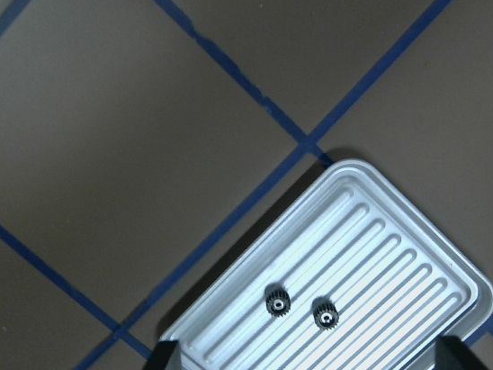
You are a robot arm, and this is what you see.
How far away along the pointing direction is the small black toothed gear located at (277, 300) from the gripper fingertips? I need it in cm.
About 19.6 centimeters.
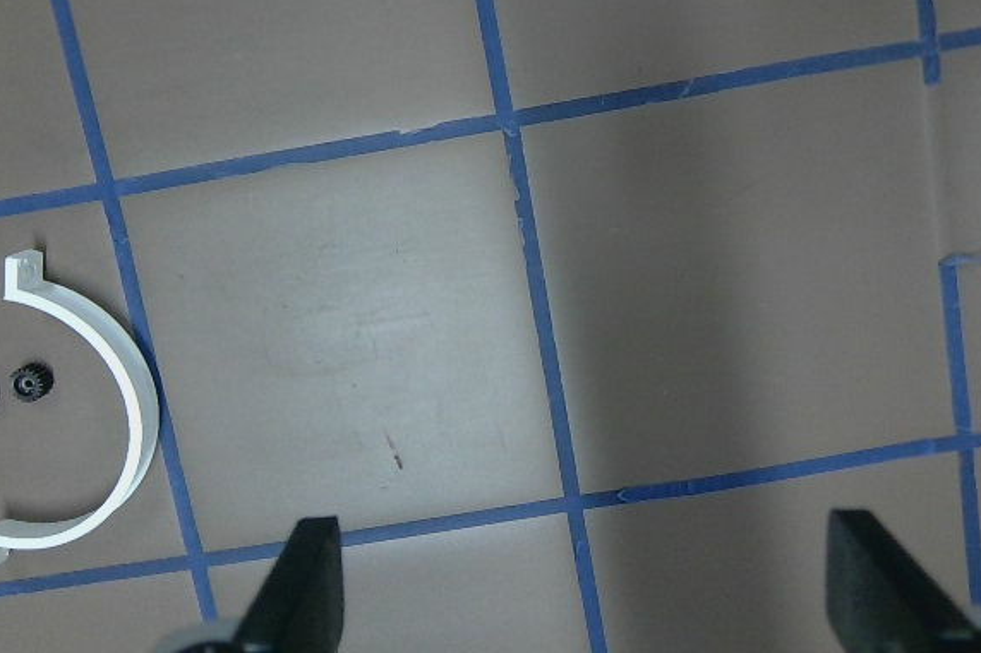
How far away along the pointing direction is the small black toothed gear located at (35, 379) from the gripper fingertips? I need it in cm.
About 31.4 centimeters.
